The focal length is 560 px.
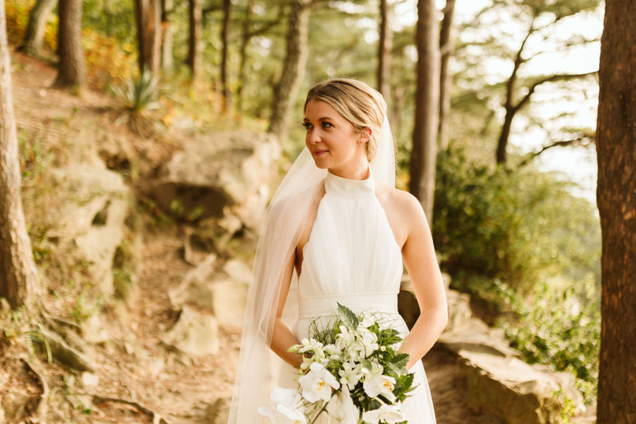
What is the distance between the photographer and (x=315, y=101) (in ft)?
7.99

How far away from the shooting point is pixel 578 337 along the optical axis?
5.88 metres

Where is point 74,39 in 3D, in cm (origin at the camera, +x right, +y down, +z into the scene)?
(-420, -298, 995)

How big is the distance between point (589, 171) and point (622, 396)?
10520mm

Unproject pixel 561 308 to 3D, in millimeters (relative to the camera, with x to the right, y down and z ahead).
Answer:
(2744, 1091, 6252)

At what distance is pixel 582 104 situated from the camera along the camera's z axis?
40.7 feet

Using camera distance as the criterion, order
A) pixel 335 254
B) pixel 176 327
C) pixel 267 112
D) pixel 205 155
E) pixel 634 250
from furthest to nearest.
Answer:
pixel 267 112
pixel 205 155
pixel 176 327
pixel 634 250
pixel 335 254

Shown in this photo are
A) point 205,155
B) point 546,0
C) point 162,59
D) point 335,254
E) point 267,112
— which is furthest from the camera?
point 267,112

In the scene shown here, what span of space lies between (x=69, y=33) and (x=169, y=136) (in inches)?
95.5

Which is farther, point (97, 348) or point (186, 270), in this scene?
point (186, 270)

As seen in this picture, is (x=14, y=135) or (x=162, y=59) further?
(x=162, y=59)

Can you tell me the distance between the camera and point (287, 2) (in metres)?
17.9

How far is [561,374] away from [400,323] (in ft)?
12.3

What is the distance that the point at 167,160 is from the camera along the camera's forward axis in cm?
942

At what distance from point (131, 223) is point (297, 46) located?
18.3ft

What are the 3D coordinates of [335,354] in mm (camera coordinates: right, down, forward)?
(64, 504, 2002)

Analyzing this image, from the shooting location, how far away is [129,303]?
24.0ft

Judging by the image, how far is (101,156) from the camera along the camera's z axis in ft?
28.1

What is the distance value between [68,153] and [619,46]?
680 cm

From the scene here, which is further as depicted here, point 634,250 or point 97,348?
point 97,348

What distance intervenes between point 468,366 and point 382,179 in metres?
3.22

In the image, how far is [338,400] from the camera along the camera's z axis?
201 centimetres

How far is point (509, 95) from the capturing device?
13.5 m
